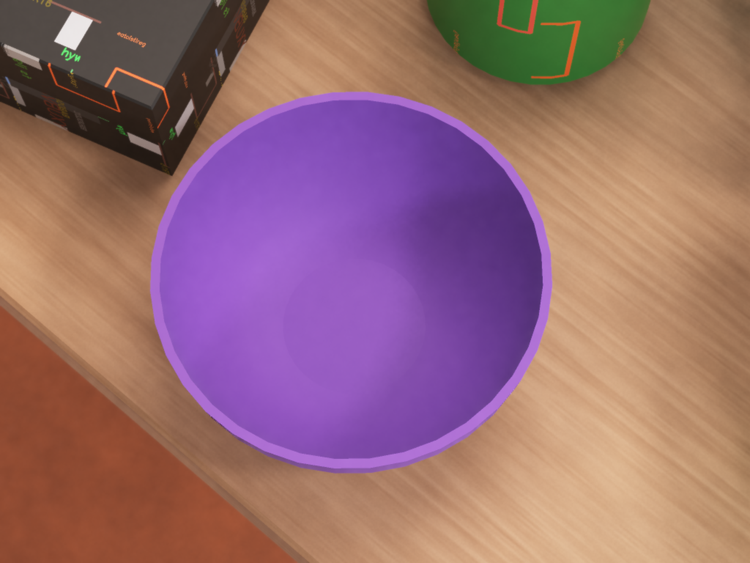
Please compute the straight-line distance between the bowl at <351, 281> and the point at <121, 237>.
Approximately 3.4 inches
How far away does the bowl at <351, 281> sit from the point where this was shot?
Approximately 22.8 inches
Range to the point at <504, 34>?
Approximately 22.6 inches
